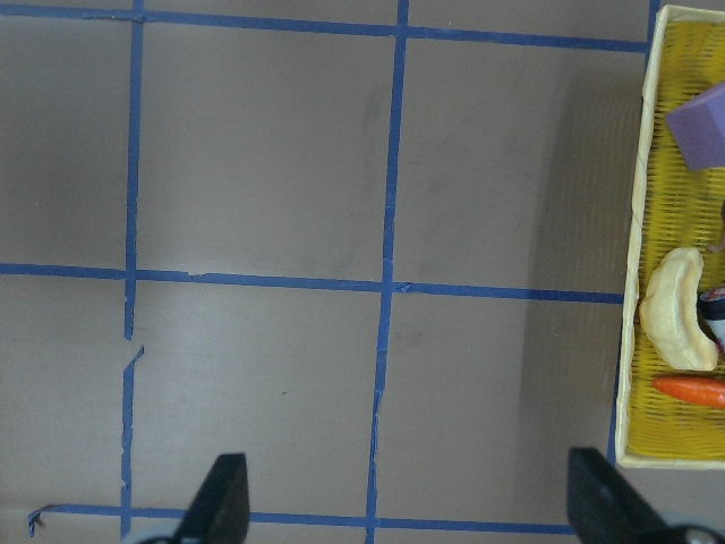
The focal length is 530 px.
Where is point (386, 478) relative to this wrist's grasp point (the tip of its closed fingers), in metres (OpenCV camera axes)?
(0.010, 0.144, 0.357)

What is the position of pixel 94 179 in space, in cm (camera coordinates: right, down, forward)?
(-25.3, -8.8, 49.3)

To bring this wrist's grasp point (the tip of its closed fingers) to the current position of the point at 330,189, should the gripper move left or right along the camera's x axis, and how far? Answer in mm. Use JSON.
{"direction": "left", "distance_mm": 44}

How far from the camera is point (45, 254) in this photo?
0.497 m

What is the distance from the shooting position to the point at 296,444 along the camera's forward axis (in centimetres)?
51.4

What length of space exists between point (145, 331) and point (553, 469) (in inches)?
16.55

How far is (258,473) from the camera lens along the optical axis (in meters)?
0.515

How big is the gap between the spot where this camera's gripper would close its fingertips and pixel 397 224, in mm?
356

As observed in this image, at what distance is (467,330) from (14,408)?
446 mm

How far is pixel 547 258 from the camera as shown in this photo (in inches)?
19.86

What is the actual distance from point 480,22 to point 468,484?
44.3 centimetres

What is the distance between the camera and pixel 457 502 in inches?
20.49

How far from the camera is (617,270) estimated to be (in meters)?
0.506

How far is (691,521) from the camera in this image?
523mm

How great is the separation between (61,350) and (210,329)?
144 millimetres

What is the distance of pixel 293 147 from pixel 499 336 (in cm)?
26.6

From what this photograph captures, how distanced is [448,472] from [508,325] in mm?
156

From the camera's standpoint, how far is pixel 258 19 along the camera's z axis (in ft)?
1.589

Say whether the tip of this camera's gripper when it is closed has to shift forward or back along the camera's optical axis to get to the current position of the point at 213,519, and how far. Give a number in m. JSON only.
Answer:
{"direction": "back", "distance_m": 0.047}

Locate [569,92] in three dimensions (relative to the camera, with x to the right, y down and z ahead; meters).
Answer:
(0.193, -0.170, 0.493)

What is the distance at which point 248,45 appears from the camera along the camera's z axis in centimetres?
48.6

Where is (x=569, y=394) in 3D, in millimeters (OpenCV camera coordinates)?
(201, 118, 514)
